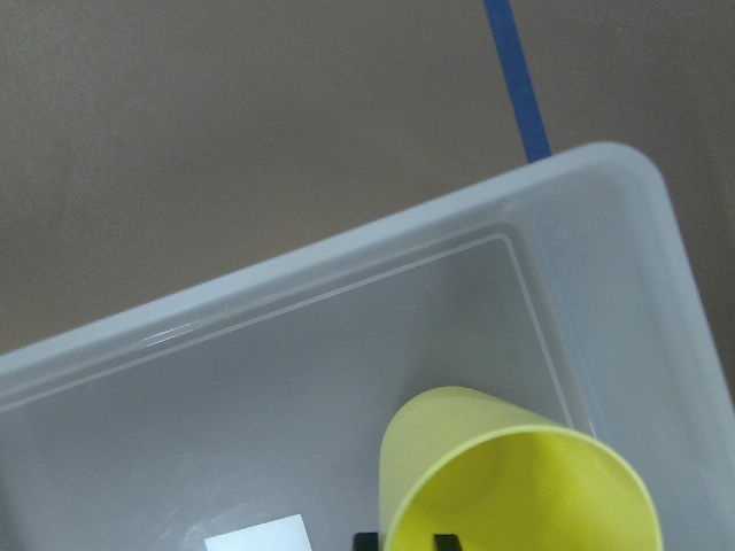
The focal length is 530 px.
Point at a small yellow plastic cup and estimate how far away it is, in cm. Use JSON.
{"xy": [517, 481], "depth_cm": 21.0}
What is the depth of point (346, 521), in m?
0.231
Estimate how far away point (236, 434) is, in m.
0.233
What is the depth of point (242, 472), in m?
0.233
